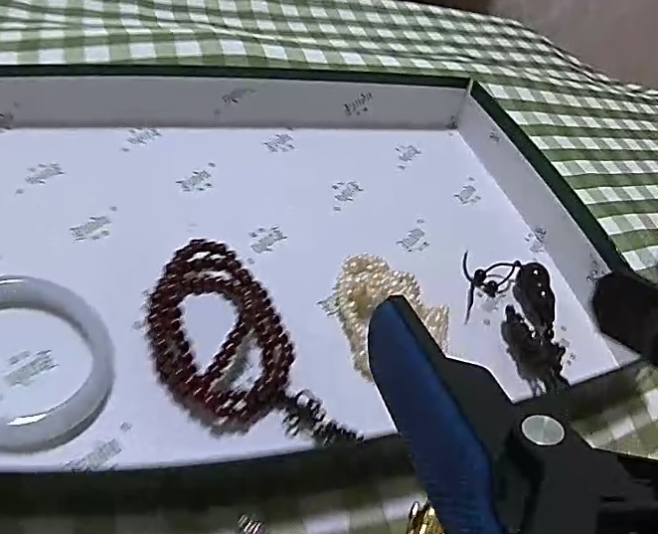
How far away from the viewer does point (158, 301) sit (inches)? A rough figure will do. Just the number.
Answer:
9
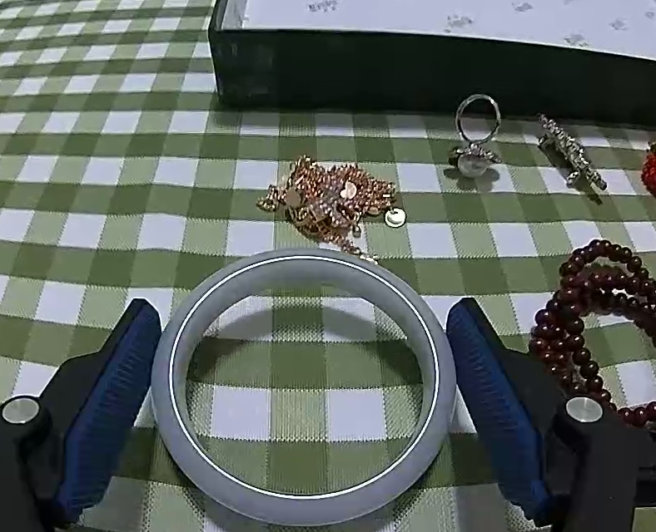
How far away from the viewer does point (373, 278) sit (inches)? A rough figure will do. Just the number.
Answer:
5
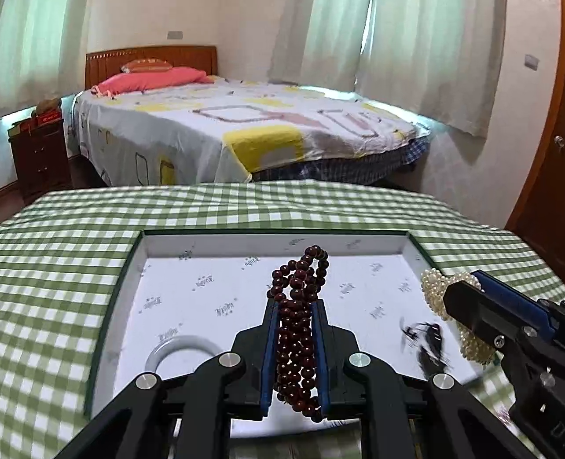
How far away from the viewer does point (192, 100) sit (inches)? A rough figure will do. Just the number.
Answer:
36
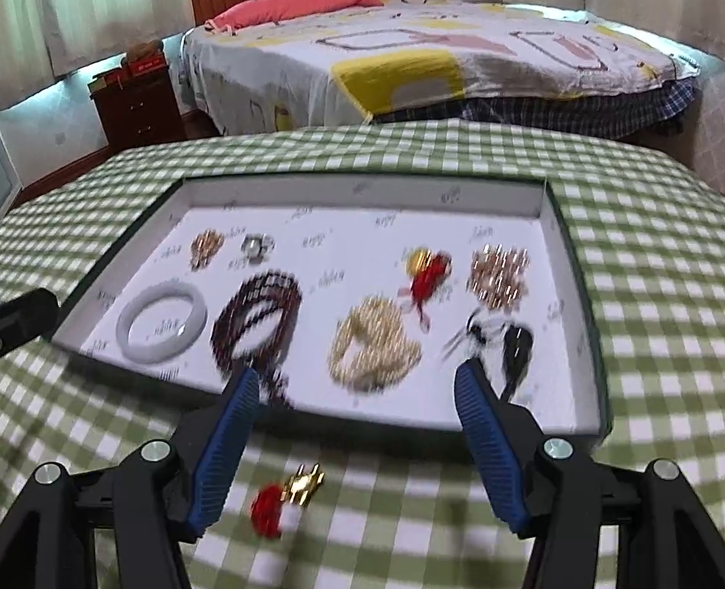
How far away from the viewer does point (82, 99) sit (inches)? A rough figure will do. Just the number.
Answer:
68
